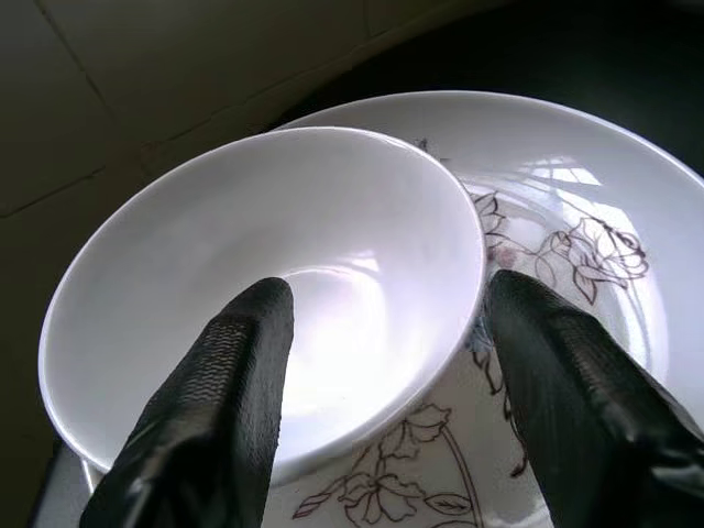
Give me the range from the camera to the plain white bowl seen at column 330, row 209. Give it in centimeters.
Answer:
17.0 centimeters
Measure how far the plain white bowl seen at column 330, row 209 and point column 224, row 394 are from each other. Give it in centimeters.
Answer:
11.5 centimeters
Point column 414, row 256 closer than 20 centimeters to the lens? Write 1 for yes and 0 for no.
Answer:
1
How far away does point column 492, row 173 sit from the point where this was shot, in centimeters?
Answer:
19.0 centimeters
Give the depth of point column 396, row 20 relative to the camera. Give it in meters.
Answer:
0.338 meters
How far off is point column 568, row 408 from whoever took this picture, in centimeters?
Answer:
6.6 centimeters
